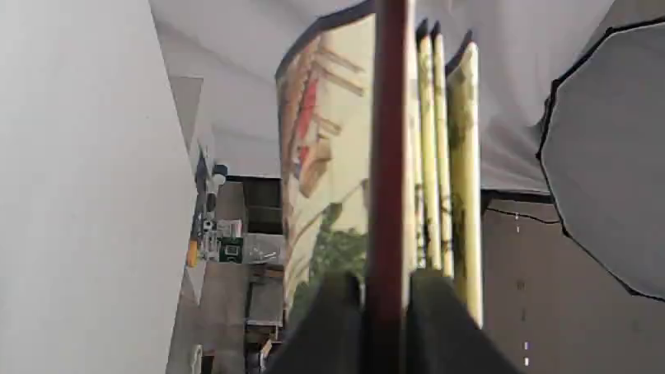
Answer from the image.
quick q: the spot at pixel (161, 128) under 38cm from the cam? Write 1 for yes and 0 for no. 0
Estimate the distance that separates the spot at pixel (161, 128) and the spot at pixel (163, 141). 2.0cm.
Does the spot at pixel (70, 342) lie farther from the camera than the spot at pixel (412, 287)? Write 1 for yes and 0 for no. 1
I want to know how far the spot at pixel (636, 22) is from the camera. 288.6cm.
